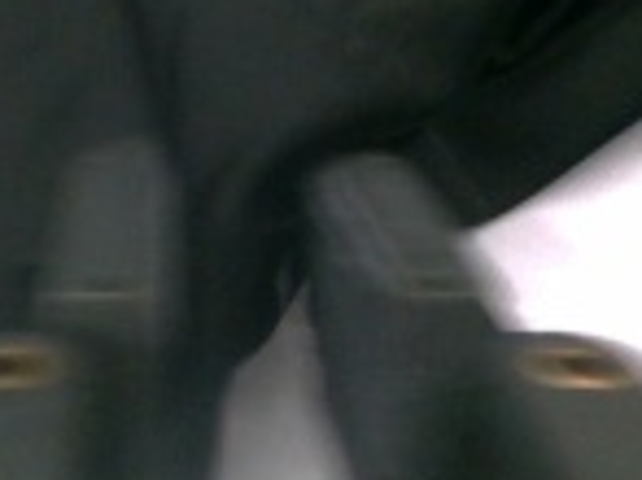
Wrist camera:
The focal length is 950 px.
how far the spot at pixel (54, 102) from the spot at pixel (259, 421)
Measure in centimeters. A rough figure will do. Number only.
5
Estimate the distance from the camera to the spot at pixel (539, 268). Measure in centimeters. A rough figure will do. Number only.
11
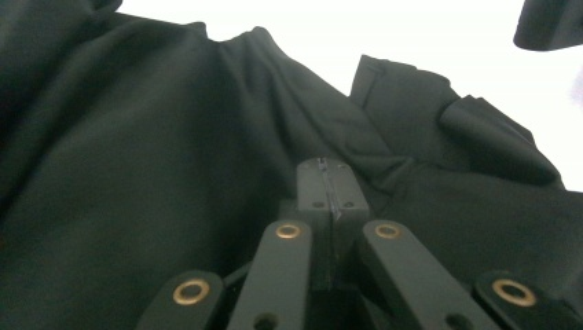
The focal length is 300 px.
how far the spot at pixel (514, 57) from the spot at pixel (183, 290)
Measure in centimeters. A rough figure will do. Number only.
24
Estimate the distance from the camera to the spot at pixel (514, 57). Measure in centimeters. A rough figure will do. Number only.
20
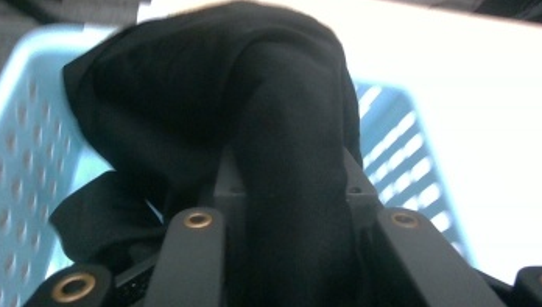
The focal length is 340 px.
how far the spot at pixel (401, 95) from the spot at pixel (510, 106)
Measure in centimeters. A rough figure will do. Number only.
21
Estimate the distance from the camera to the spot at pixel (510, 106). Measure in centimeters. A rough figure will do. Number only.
34
